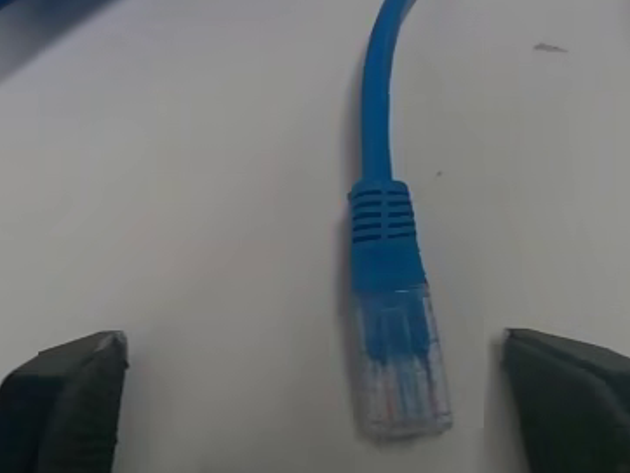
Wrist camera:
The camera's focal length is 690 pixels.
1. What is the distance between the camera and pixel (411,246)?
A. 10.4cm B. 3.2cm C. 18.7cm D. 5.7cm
A. 10.4cm
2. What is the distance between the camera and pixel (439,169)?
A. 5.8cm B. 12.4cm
B. 12.4cm
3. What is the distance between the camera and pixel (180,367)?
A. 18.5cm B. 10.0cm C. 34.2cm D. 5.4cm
B. 10.0cm
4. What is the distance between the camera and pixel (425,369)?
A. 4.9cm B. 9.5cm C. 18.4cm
B. 9.5cm
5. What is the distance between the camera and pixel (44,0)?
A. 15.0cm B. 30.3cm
A. 15.0cm
